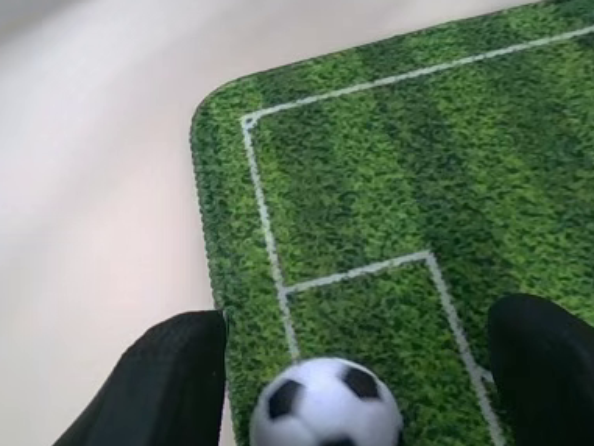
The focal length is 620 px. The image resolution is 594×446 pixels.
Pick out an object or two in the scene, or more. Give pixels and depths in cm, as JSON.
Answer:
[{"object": "soccer ball", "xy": [326, 432], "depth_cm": 8.9}]

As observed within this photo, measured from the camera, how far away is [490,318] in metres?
0.11

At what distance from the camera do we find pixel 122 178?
5.85 inches

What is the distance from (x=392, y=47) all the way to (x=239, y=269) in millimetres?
69

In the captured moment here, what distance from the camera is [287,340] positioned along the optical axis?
11.5cm

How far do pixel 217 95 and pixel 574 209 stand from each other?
0.285ft

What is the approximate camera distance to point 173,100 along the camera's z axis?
0.16m

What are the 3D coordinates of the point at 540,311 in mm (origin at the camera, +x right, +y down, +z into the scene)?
(40, 14, 98)

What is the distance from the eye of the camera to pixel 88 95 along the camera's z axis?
16.8 cm

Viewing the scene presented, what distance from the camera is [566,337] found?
0.09 metres

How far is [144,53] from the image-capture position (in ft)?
0.57

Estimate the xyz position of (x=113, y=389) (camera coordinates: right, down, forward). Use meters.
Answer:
(-0.022, 0.020, 0.075)

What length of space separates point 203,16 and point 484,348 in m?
0.12

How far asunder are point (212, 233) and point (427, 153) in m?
0.05

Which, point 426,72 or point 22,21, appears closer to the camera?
point 426,72

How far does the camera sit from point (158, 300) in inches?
5.04

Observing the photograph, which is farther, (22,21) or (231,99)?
(22,21)

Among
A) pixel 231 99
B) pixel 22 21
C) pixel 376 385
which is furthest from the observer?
pixel 22 21
